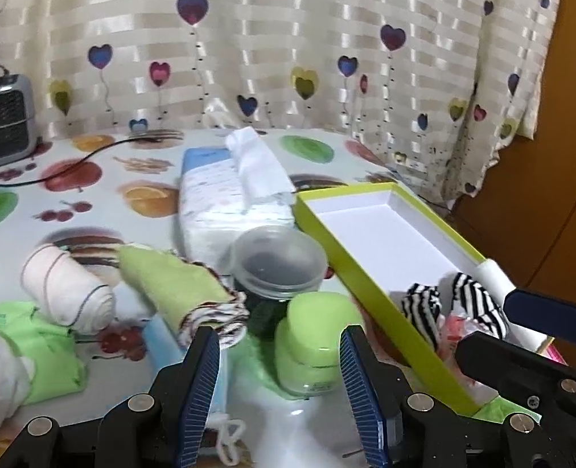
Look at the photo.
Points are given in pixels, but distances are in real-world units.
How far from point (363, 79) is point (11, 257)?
Estimated: 76.5 cm.

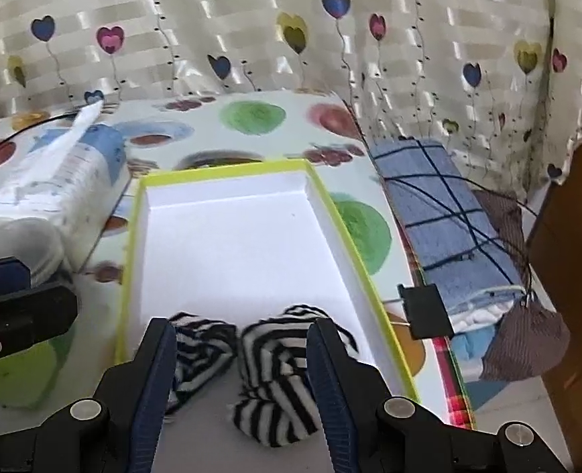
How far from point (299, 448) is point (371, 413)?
Estimated: 14.2 cm.

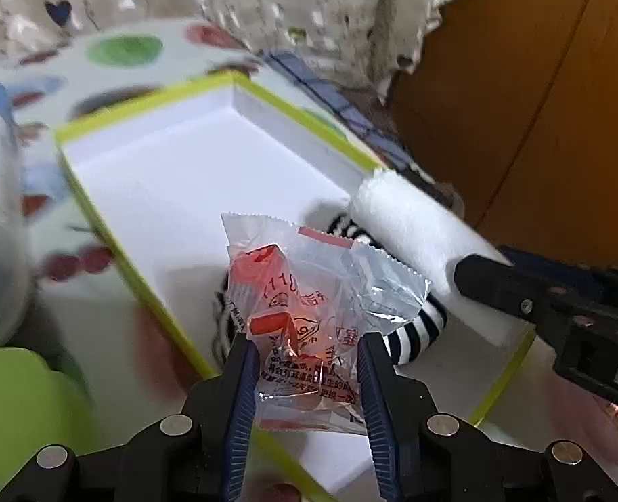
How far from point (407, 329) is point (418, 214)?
Estimated: 5.2 cm.

